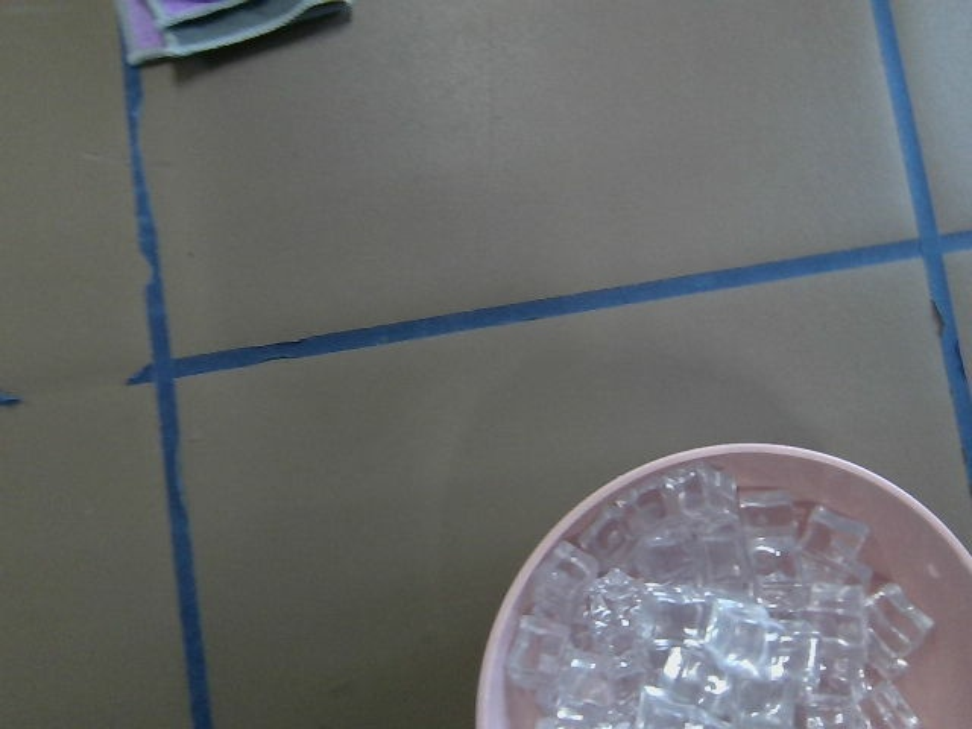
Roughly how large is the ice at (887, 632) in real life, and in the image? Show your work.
True size ≈ 2.8 cm
Edges: (867, 653), (914, 606)
Size in pixels = √((914 - 867)² + (653 - 606)²) = 66 px
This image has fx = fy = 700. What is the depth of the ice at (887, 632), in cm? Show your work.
Distance from the camera = focal length × true size / size in pixels = 700 × 2.8 / 66 = 29.7 cm
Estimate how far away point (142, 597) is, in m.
0.354
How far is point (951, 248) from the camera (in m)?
0.370
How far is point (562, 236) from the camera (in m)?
0.369
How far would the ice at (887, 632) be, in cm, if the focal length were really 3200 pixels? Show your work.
Distance from the camera = focal length × true size / size in pixels = 3200 × 2.8 / 66 = 135.8 cm
